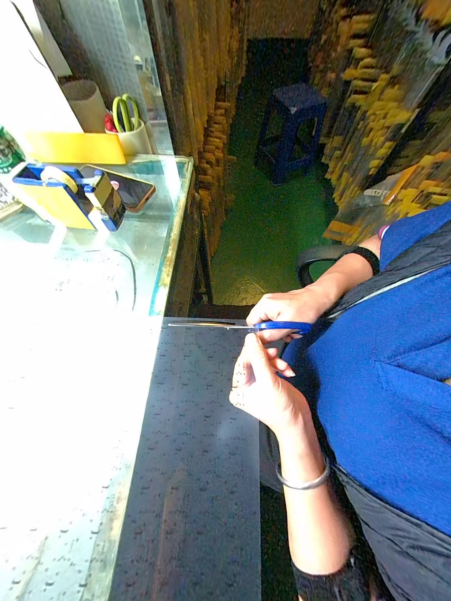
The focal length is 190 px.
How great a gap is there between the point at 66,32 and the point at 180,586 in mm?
837

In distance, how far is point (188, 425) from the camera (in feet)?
0.737

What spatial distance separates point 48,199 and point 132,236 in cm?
25.9

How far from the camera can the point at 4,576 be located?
17.5cm

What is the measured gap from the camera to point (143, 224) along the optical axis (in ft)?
1.876

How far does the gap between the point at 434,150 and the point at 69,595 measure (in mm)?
1196

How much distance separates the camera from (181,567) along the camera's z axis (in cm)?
18.4

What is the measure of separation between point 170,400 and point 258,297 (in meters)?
1.015

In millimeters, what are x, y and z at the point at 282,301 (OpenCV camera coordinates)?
(76, 1, 261)

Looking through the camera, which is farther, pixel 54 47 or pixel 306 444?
pixel 54 47

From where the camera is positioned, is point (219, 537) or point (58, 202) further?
point (58, 202)

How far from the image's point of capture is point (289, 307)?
256 mm

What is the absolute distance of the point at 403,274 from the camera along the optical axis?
0.204m

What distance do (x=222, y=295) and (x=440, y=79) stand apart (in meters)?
1.136

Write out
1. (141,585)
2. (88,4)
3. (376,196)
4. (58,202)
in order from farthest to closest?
1. (376,196)
2. (88,4)
3. (58,202)
4. (141,585)

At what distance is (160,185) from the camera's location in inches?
20.04

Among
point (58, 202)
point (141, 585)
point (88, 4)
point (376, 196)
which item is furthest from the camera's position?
point (376, 196)

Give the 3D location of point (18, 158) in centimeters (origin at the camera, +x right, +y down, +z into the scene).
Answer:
(-32.2, -22.0, 30.3)

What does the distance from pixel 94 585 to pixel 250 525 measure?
147 mm

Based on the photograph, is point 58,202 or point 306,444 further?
point 58,202

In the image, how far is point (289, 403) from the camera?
207mm

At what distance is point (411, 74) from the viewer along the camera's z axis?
782 mm

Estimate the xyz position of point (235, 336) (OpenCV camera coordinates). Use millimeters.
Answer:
(12, 45, 245)
